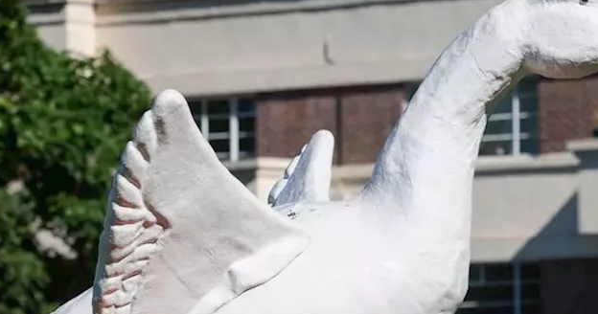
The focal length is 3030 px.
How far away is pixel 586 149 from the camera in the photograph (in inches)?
1331

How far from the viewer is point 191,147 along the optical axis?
450 inches

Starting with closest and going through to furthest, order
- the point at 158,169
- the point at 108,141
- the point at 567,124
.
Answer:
the point at 158,169, the point at 108,141, the point at 567,124

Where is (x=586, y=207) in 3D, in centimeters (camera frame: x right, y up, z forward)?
(322, -56, 3398)

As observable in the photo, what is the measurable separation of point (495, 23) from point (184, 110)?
1.61 m

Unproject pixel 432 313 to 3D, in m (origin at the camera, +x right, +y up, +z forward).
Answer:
(0.53, -0.62, 11.97)

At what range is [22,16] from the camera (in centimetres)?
3002

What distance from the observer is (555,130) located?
3526 cm

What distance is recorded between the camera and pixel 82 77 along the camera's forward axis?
99.7 ft

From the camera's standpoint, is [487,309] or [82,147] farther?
[487,309]

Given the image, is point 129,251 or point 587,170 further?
point 587,170

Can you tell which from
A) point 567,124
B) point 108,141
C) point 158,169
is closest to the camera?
point 158,169

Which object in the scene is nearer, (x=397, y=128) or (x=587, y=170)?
(x=397, y=128)

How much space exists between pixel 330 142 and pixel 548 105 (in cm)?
2190

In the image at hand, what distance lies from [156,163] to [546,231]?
24.0m

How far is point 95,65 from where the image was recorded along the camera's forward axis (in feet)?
103

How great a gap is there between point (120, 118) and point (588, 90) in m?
7.04

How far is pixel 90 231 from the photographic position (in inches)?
1163

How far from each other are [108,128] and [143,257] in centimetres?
1810

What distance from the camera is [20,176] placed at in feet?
99.3

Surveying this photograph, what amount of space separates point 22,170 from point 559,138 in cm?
776

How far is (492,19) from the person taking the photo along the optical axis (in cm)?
1227

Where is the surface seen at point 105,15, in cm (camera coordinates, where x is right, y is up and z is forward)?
(-242, 177, 3816)
